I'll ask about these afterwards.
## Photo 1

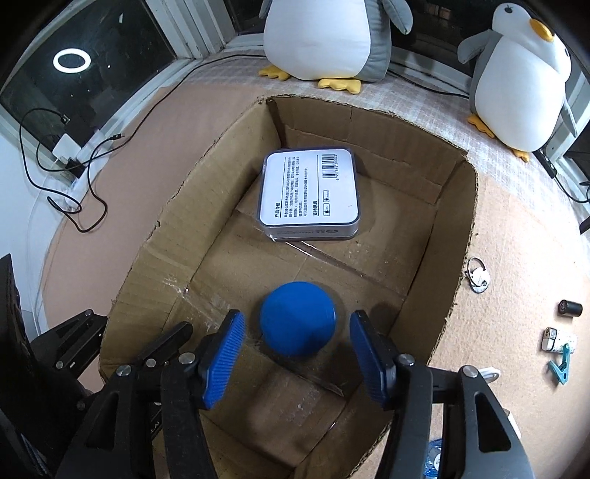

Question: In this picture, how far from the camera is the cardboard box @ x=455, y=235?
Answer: About 10.6 cm.

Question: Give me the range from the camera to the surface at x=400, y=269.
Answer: About 15.0 cm.

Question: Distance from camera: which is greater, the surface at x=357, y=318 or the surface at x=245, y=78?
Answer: The surface at x=245, y=78.

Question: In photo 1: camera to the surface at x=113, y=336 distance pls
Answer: About 11.7 cm.

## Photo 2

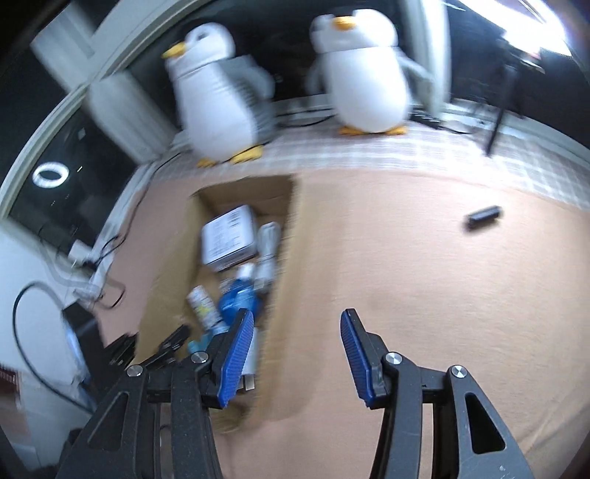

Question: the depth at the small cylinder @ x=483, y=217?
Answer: About 19.2 cm.

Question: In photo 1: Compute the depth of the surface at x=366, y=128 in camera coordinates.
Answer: About 14.0 cm.

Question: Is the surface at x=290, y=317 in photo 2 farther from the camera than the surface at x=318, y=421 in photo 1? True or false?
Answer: True.

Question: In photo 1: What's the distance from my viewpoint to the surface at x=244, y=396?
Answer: About 14.0 cm.

